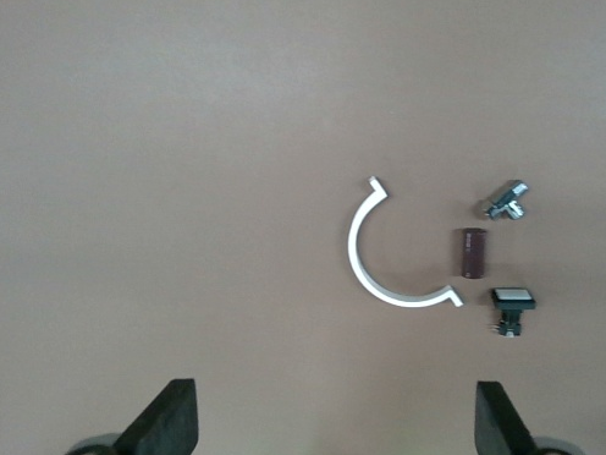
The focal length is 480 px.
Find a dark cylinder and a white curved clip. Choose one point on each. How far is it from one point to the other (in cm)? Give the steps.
Dark cylinder: pixel (474, 236), depth ≈ 59.1 cm
White curved clip: pixel (379, 193), depth ≈ 59.1 cm
Difference in the image plane ≈ 13.0 cm
Depth difference = 59.1 − 59.1 = 0.0 cm
Straight-line distance = √(difference in the image plane² + depth difference²) = √(13.0² + 0.0²) = 13.0 cm
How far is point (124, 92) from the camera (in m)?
0.598
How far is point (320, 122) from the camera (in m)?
0.595
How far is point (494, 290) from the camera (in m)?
0.625
